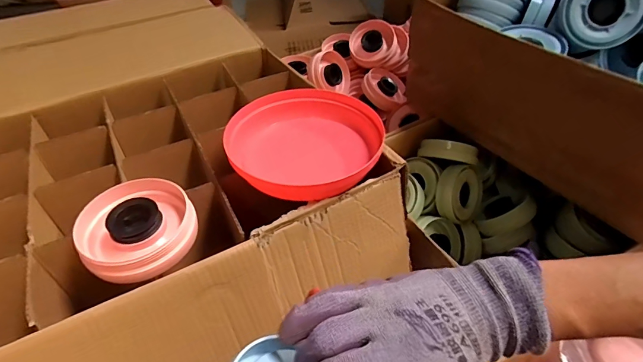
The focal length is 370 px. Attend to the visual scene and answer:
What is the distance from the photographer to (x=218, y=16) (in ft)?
3.10

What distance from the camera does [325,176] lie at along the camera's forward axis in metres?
0.56

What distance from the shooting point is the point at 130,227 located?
47.1cm

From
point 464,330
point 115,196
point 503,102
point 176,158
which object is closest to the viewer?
point 464,330

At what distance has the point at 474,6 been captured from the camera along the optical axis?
2.691ft

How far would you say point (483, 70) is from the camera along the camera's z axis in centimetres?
71.6

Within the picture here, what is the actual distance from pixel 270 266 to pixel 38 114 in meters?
0.55

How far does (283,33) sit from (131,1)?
3.794 feet

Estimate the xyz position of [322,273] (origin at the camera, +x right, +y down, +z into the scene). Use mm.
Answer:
(1, 129, 521)

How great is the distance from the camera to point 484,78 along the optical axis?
72.4 cm

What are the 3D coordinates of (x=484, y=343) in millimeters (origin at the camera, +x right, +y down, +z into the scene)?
(94, 94, 215)

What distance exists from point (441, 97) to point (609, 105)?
36.5 centimetres

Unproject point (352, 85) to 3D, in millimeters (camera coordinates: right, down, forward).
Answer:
(91, -285, 1118)

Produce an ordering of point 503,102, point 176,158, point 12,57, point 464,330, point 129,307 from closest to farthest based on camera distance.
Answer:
point 464,330 < point 129,307 < point 176,158 < point 503,102 < point 12,57

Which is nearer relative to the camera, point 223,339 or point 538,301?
point 538,301

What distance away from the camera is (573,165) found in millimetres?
663

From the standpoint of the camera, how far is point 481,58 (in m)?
0.71

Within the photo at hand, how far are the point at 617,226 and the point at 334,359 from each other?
2.264ft

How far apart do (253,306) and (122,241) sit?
17.7 cm

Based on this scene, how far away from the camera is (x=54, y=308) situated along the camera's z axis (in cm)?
46.8

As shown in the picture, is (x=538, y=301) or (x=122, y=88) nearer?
(x=538, y=301)

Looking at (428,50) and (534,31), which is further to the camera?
(428,50)

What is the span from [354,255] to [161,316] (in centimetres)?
26.0
